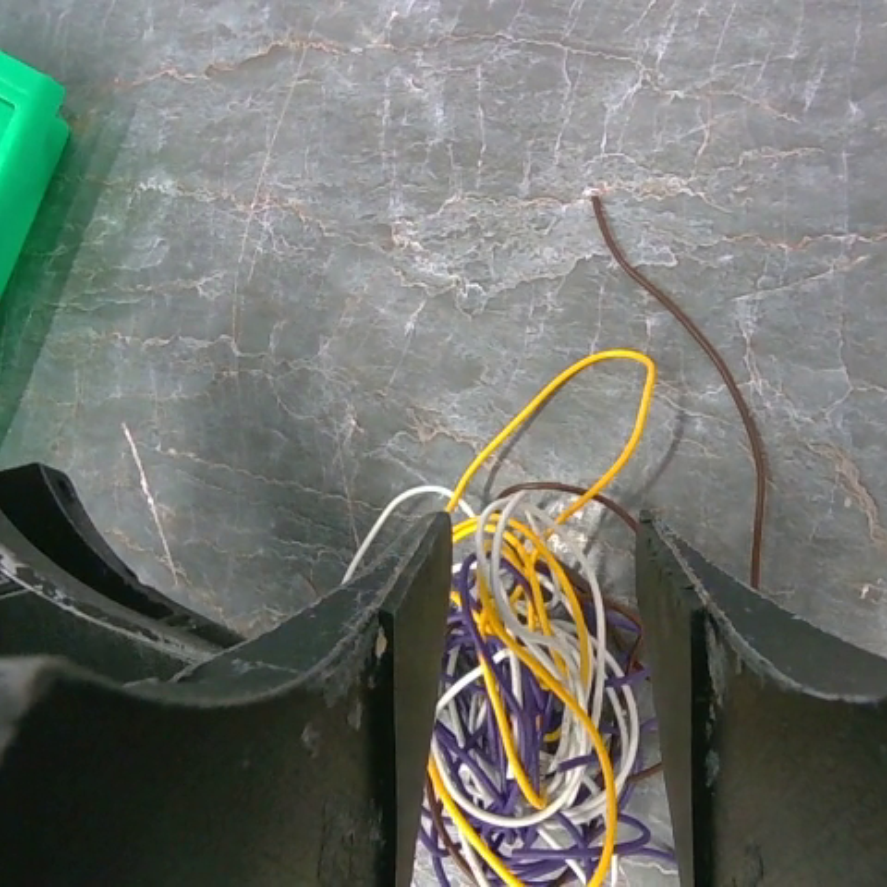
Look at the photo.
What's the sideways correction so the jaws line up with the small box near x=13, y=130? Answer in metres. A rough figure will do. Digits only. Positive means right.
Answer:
-0.19
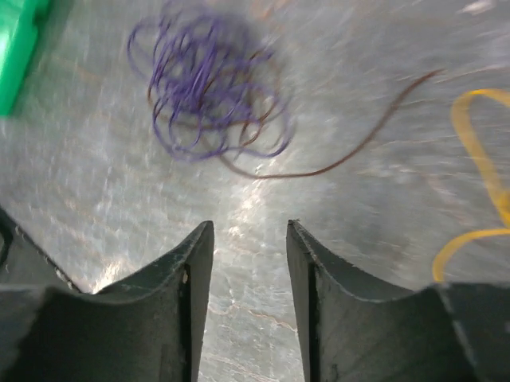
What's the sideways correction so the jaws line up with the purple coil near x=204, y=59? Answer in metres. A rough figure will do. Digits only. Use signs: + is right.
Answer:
-0.03
